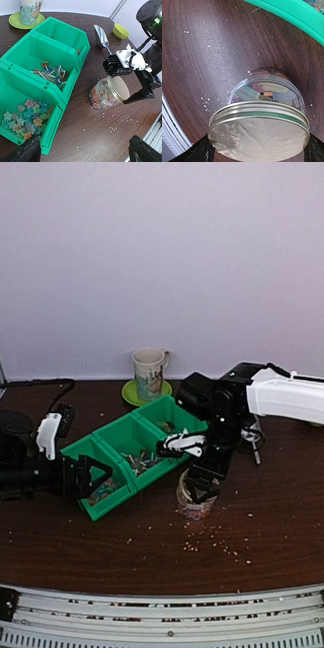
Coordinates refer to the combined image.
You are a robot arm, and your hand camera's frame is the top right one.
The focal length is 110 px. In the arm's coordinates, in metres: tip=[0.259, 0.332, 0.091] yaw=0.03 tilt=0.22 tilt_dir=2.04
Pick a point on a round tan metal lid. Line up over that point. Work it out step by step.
Round tan metal lid: pixel (258, 133)
Where the gripper would land: (258, 141)
Error right in the picture: about 0.003 m
Error up in the picture: about 0.025 m
Picture right, in the arm's axes = (cos(yaw), sin(yaw)) = (cos(0.03), sin(0.03)) = (1.000, 0.030)
Picture up, in the arm's axes = (-sin(yaw), cos(yaw)) = (-0.030, 1.000)
Move = error right * picture right + error up * picture up = 0.003 * (1.000, 0.030) + 0.025 * (-0.030, 1.000) = (0.002, 0.025) m
Target = tip + move = (0.259, 0.332) + (0.002, 0.025) = (0.261, 0.357) m
Length of the move = sqrt(0.002^2 + 0.025^2) = 0.025 m
Lined up to begin with (within 0.02 m)? 0.025 >= 0.02, so no
